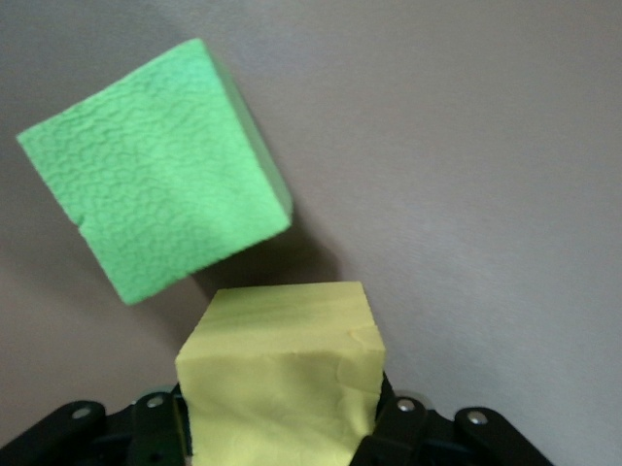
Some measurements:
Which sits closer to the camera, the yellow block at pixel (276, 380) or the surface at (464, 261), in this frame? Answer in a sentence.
Pretty sure it's the yellow block at pixel (276, 380).
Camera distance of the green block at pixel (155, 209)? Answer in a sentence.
The depth is 4 in.
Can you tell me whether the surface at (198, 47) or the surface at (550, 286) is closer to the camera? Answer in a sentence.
The surface at (198, 47) is in front.
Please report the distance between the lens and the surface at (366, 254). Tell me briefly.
Looks like 7 in.
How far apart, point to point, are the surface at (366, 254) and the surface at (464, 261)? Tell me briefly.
Close to 2 in.
